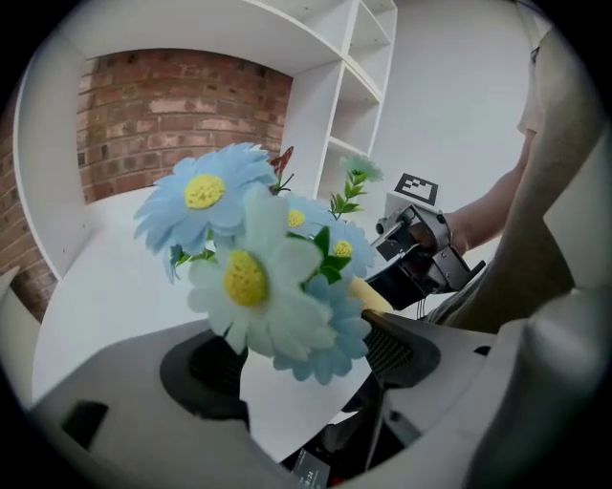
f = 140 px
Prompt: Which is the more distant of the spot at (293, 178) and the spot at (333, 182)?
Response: The spot at (333, 182) is the farther one.

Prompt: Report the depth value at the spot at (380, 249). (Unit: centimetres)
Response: 14.2 centimetres or so.

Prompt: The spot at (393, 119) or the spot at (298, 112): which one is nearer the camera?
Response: The spot at (298, 112) is closest.

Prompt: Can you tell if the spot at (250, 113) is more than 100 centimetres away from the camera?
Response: no

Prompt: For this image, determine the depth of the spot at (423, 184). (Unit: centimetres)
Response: Its depth is about 15.1 centimetres.

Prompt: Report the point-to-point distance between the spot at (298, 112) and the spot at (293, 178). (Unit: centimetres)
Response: Approximately 24.3 centimetres.

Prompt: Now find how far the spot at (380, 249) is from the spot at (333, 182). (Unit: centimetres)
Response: Roughly 64.3 centimetres in a straight line.

